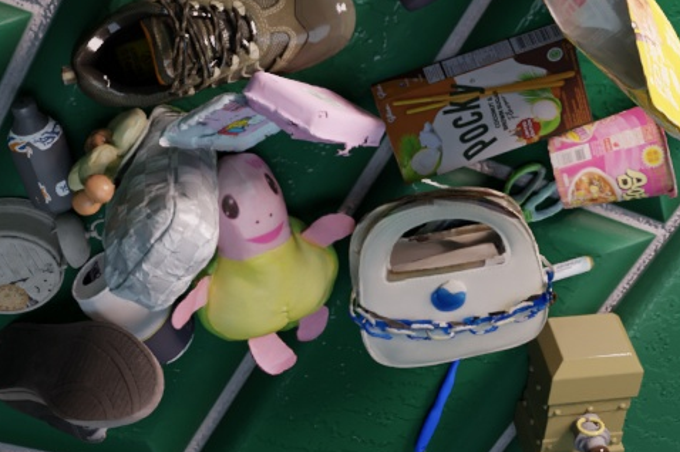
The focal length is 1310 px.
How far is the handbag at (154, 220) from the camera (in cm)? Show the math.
Opposite edges: (181, 112), (108, 287)
True size ≈ 15.9 cm
Size in pixels = √((181 − 108)² + (287 − 112)²) = 190 px
Distance = focal length × true size ÷ size in pixels = 1310 × 15.9 ÷ 190 = 109.6 cm
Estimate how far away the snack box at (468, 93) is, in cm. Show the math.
Opposite edges: (386, 135), (580, 67)
True size ≈ 19.0 cm
Size in pixels = √((580 − 386)² + (135 − 67)²) = 206 px
Distance = focal length × true size ÷ size in pixels = 1310 × 19.0 ÷ 206 = 120.8 cm
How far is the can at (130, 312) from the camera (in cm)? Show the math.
Opposite edges: (77, 270), (185, 352)
True size ≈ 12.7 cm
Size in pixels = √((185 − 77)² + (352 − 270)²) = 136 px
Distance = focal length × true size ÷ size in pixels = 1310 × 12.7 ÷ 136 = 122.3 cm
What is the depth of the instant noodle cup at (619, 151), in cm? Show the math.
Opposite edges: (552, 171), (668, 148)
True size ≈ 11.3 cm
Size in pixels = √((668 − 552)² + (171 − 148)²) = 118 px
Distance = focal length × true size ÷ size in pixels = 1310 × 11.3 ÷ 118 = 125.4 cm
